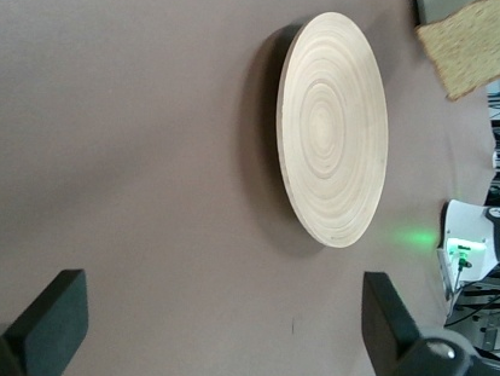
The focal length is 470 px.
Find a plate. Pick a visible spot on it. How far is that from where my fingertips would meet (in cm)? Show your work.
Where the fingertips would meet: at (224, 299), depth ≈ 16.4 cm
Plate: at (332, 128), depth ≈ 64.9 cm
Ahead = object depth − fingertip depth = 64.9 − 16.4 = 48.5 cm
Right of the fingertips ≈ 11.9 cm
Down from the fingertips ≈ -5.4 cm
Straight-line distance = √(ahead² + right² + down²) = √(48.5² + 11.9² + (-5.4)²) = 50.2 cm
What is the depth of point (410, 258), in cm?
92.6
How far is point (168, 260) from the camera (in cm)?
41.6
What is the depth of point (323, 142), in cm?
62.5
